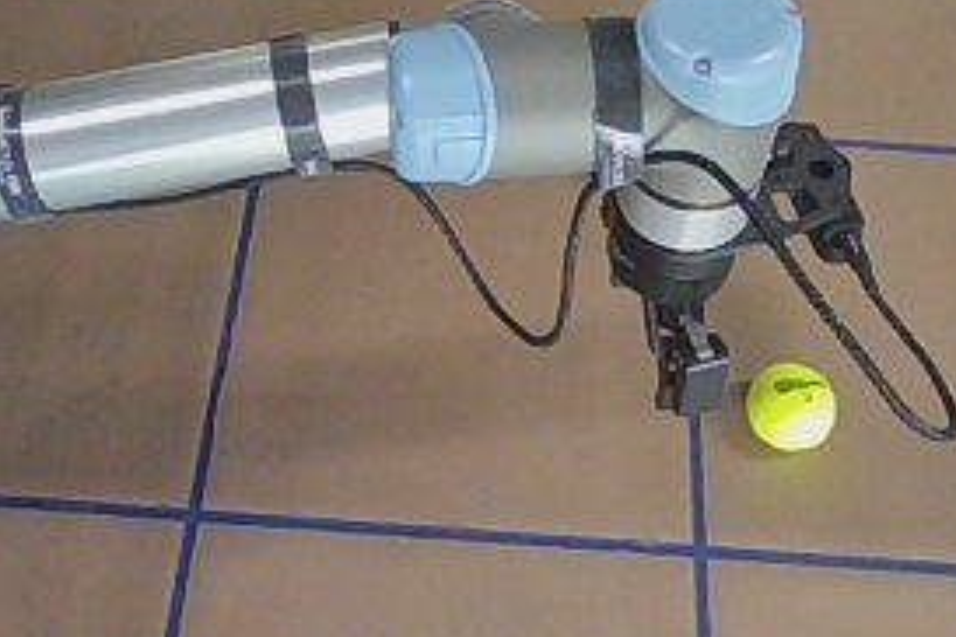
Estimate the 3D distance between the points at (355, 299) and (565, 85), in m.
0.572
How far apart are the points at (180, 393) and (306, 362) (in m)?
0.107
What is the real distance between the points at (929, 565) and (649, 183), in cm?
52.9
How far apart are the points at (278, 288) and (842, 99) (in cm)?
57.3
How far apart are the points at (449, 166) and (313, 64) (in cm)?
14.5
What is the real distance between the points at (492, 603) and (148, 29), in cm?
66.1
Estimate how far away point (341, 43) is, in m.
0.730
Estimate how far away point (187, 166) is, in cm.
73.5
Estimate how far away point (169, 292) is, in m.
1.133
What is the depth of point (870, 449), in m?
1.054
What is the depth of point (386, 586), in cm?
98.9
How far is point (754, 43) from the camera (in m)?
0.578
